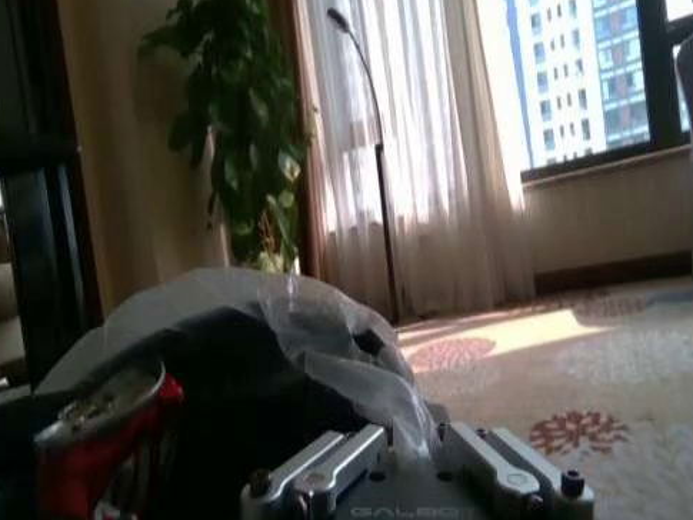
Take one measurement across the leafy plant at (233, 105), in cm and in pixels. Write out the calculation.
Real size ≈ 60.4 cm
Edges: (173, 125), (293, 87)
Size in the image = √((293 − 173)² + (125 − 87)²) = 126 px
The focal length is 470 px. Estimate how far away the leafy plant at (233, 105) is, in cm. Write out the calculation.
Depth = focal length × real size / size in the image = 470 × 60.4 / 126 = 225.3 cm
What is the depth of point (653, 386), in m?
1.140
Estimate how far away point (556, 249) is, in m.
2.471
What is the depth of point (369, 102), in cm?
280.9
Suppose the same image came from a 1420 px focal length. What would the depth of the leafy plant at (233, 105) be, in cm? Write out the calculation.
Depth = focal length × real size / size in the image = 1420 × 60.4 / 126 = 680.7 cm
